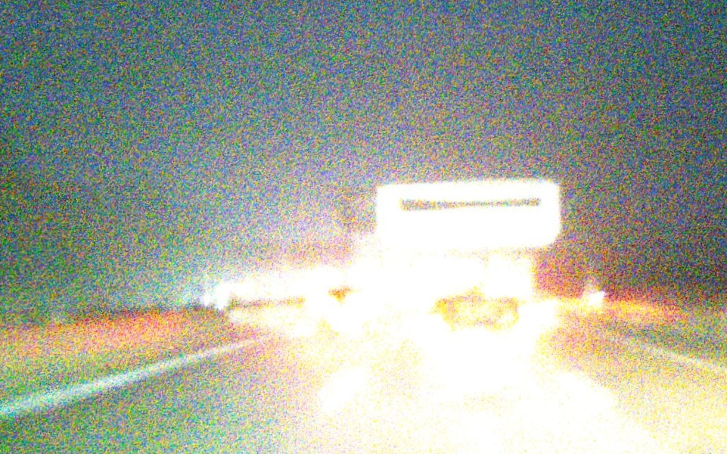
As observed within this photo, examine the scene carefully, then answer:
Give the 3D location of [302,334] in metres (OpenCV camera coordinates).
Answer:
(-1.62, 2.76, 32.88)

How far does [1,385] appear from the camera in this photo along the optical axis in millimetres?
18580

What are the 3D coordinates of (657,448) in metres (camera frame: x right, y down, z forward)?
(2.90, 2.09, 11.85)

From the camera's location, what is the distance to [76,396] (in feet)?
58.9

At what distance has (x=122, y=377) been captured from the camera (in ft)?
69.0

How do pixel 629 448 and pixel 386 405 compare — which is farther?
pixel 386 405

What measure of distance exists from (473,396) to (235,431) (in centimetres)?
311

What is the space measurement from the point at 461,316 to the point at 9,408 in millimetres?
5780

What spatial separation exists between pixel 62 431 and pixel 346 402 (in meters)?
5.08

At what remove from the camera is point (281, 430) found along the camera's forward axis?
1324 cm

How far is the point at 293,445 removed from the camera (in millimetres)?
11908

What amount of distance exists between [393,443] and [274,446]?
50.0 inches

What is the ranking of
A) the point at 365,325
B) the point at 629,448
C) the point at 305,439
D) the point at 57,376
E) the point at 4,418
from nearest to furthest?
the point at 629,448
the point at 305,439
the point at 4,418
the point at 57,376
the point at 365,325

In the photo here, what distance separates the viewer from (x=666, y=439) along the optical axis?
41.1 ft

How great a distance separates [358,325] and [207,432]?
64.8 ft

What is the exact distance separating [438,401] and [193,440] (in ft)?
11.5

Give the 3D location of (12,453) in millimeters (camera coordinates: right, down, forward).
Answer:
(-3204, 1981, 11365)

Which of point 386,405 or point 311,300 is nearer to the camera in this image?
point 386,405

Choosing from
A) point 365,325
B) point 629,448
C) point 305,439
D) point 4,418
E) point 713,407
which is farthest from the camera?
point 365,325

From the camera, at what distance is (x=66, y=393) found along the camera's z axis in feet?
58.3

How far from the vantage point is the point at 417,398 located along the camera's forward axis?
1480cm

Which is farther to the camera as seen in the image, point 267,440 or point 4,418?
point 4,418

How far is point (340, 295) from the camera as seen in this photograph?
108ft
